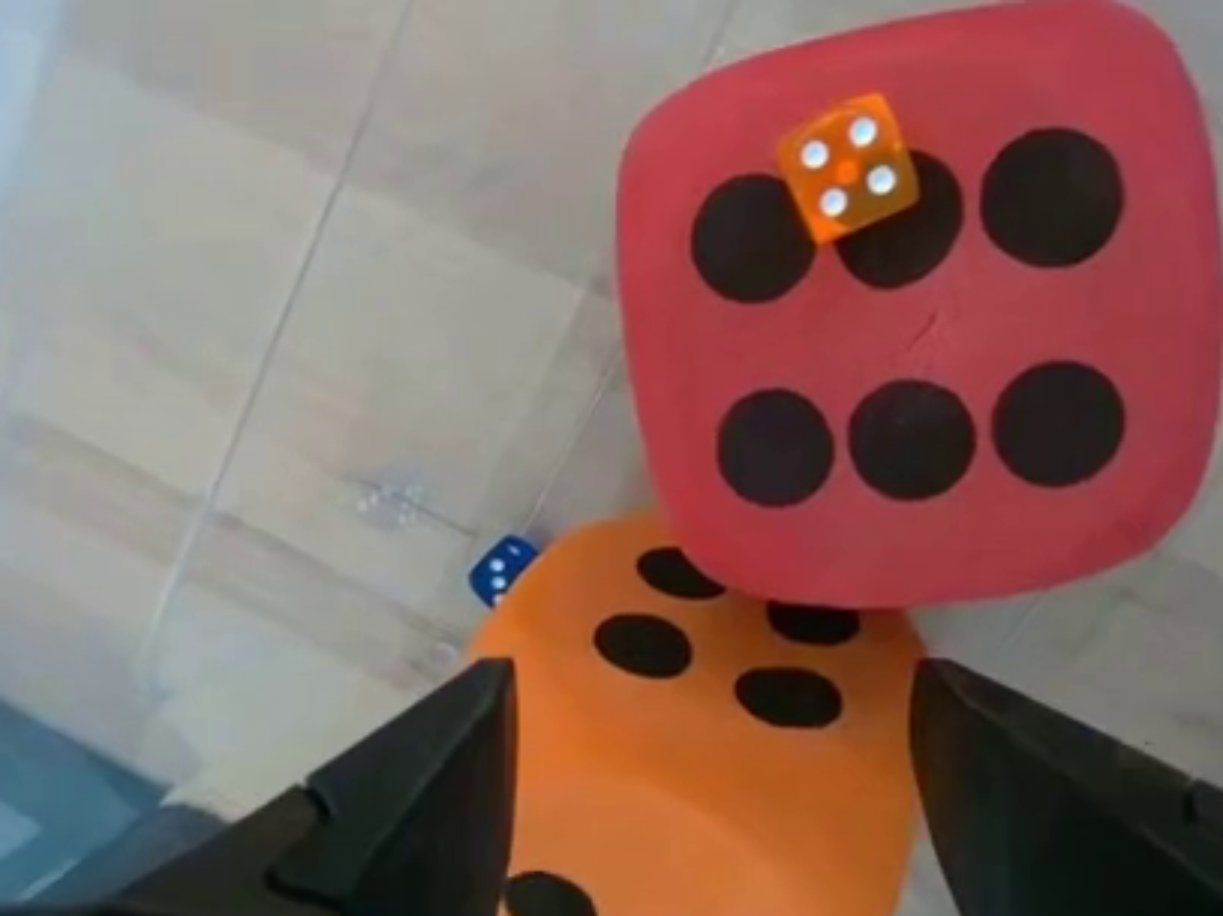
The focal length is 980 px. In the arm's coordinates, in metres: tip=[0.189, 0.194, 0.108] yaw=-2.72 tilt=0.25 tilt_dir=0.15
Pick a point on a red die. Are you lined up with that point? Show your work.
Red die: at (918, 301)
Spot straight below the gripper: (772, 582)
Offset right in the image ≈ 0.018 m
Offset up in the image ≈ 0.041 m
Image right, in the arm's axes = (cos(yaw), sin(yaw)) = (cos(-2.72), sin(-2.72)) = (-0.912, -0.409)
Image up, in the arm's axes = (-sin(yaw), cos(yaw)) = (0.409, -0.912)
Move = offset right · image right + offset up · image up = 0.018 · (-0.912, -0.409) + 0.041 · (0.409, -0.912) = (0.000, -0.045) m
New position = tip + move = (0.189, 0.194) + (0.000, -0.045) = (0.189, 0.149) m
Length of the move = √(0.000² + (-0.045)²) = 0.045 m
Lined up (within 0.02 m)? 0.045 ≥ 0.02, so no
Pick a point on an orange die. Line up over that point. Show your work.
Orange die: at (701, 797)
Spot straight below the gripper: (772, 582)
Offset right in the image ≈ -0.007 m
Offset up in the image ≈ -0.028 m
Image right, in the arm's axes = (cos(yaw), sin(yaw)) = (cos(-2.72), sin(-2.72)) = (-0.912, -0.409)
Image up, in the arm's axes = (-sin(yaw), cos(yaw)) = (0.409, -0.912)
Move = offset right · image right + offset up · image up = -0.007 · (-0.912, -0.409) + (-0.028) · (0.409, -0.912) = (-0.005, 0.028) m
New position = tip + move = (0.189, 0.194) + (-0.005, 0.028) = (0.184, 0.222) m
Length of the move = √((-0.005)² + 0.028²) = 0.028 m
Lined up already (within 0.02 m)? 0.028 ≥ 0.02, so no
